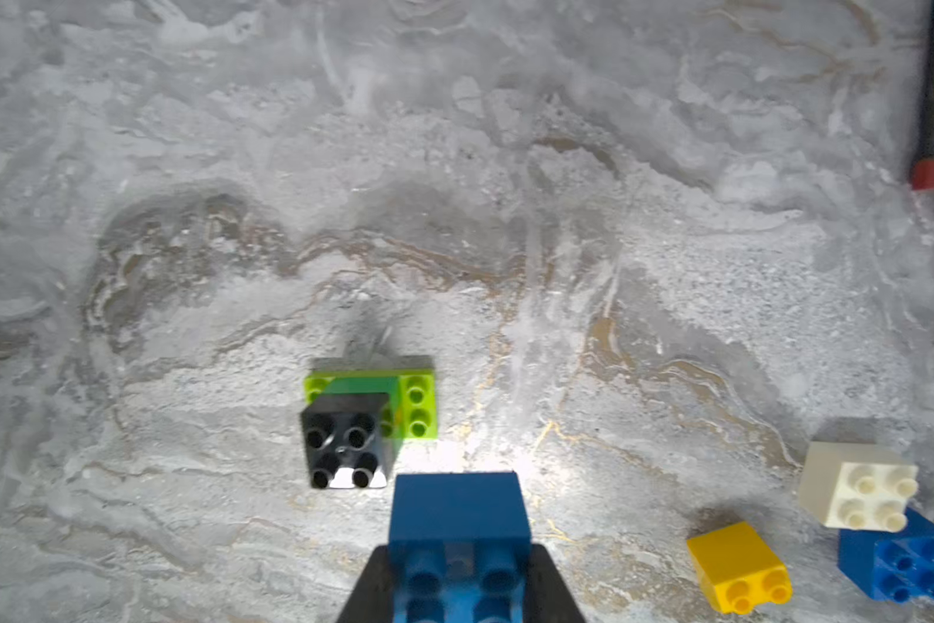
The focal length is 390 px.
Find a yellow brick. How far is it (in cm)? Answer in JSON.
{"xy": [744, 575], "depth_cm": 18.1}
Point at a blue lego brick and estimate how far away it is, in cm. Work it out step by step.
Position in the image: (458, 548)
Edges: (390, 560), (527, 557)
Span in pixels = sqrt((527 - 390)^2 + (560 - 557)^2) = 137 px
Physical span ≈ 3.0 cm
Depth = focal length * physical span / span in pixels = 390 * 3.0 / 137 = 8.5 cm
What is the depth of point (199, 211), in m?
0.184
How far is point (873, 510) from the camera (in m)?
0.179
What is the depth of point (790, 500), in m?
0.202
